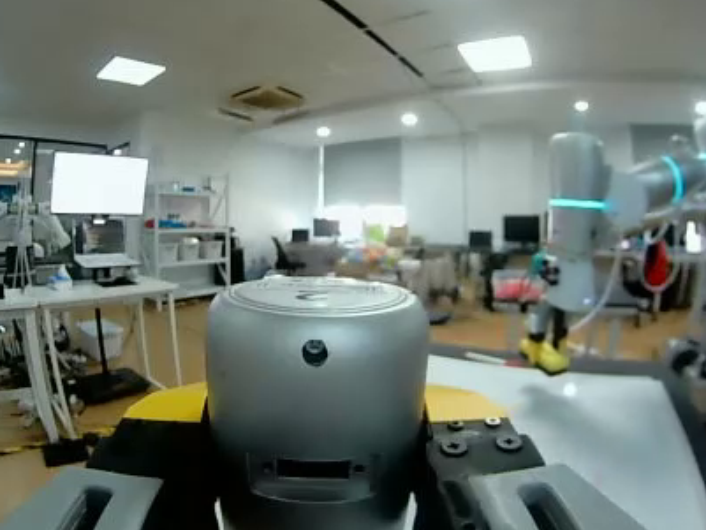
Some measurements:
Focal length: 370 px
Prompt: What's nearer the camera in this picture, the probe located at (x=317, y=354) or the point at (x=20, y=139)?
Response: the probe located at (x=317, y=354)

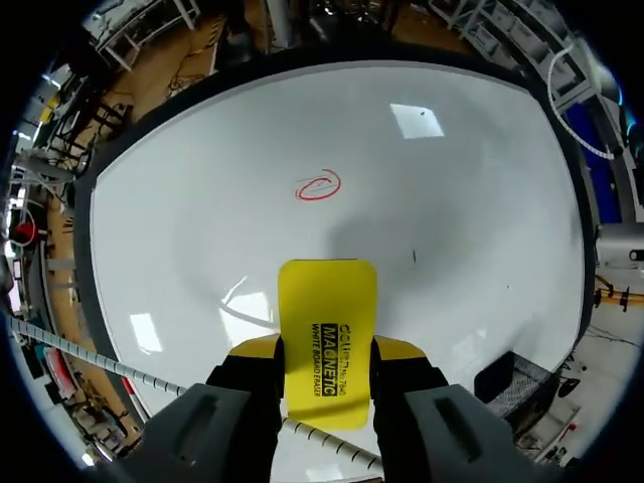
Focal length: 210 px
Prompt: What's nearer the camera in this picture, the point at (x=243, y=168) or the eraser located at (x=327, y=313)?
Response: the eraser located at (x=327, y=313)

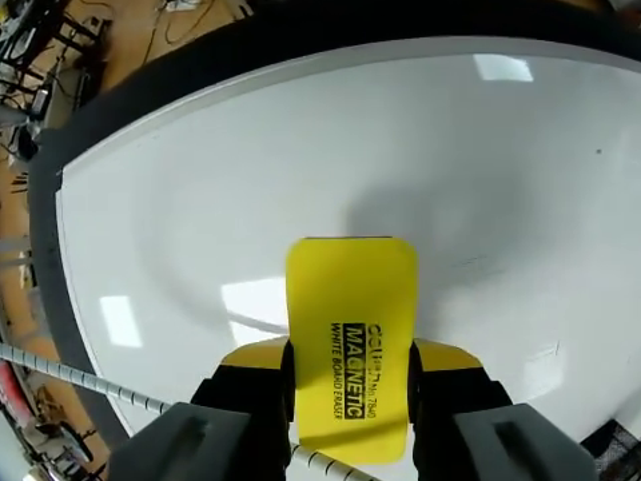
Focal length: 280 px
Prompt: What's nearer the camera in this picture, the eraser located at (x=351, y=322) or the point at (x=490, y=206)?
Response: the eraser located at (x=351, y=322)

